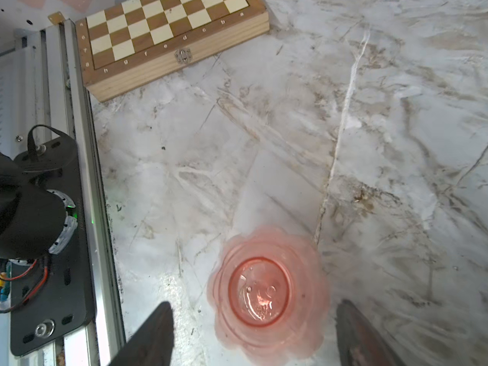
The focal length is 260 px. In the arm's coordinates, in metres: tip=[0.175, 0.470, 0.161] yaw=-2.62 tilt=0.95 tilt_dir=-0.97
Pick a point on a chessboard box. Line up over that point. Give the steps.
Chessboard box: pixel (171, 19)
Going straight down, the gripper lands at: (260, 314)
Error right in the image ≈ -0.122 m
Error up in the image ≈ 0.315 m
Image right, in the arm's axes = (cos(yaw), sin(yaw)) = (cos(-2.62), sin(-2.62)) = (-0.867, -0.498)
Image up, in the arm's axes = (-sin(yaw), cos(yaw)) = (0.498, -0.867)
Move = error right × image right + error up × image up = -0.122 × (-0.867, -0.498) + 0.315 × (0.498, -0.867) = (0.263, -0.212) m
New position = tip + move = (0.175, 0.470) + (0.263, -0.212) = (0.438, 0.258) m
Distance to move = √(0.263² + (-0.212)²) = 0.338 m
Lined up to begin with (within 0.02 m)? 0.338 ≥ 0.02, so no
